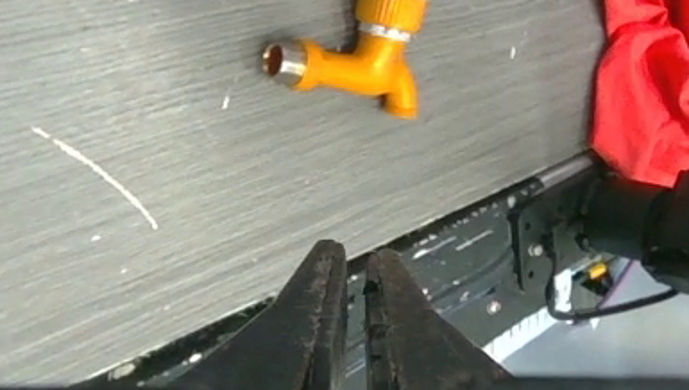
(1) how far away is the point at (170, 22) from the camera in this shot
I need it in cm. Format: JSON
Solution: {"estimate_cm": 37.1}
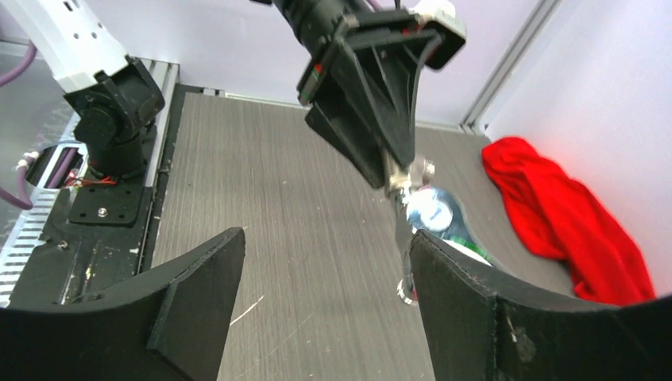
(2) how far away is the point at (394, 130) from the camera in this shot
I need it in cm. Format: JSON
Solution: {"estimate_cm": 21.7}
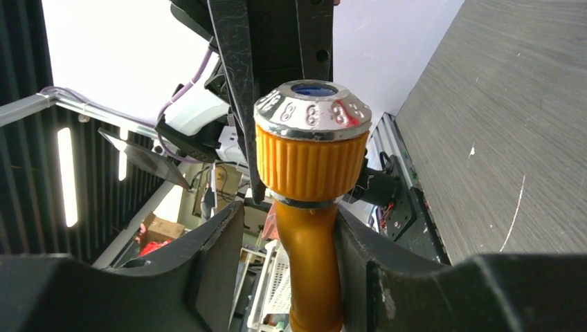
(3) how far away is the point at (196, 97) from the camera in this shot
I need it in cm. Format: JSON
Solution: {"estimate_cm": 40.2}
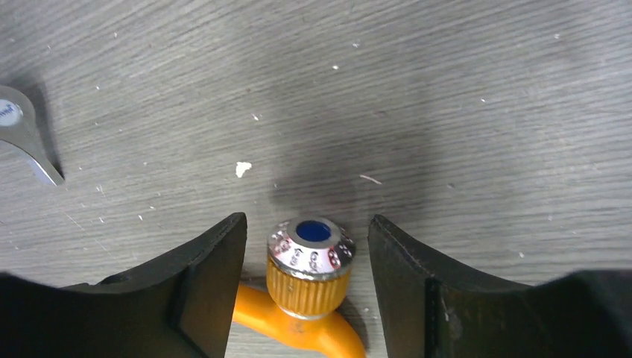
(4) how far away is the point at (44, 125) from the camera in this shot
I need it in cm. Format: JSON
Solution: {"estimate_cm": 20.1}
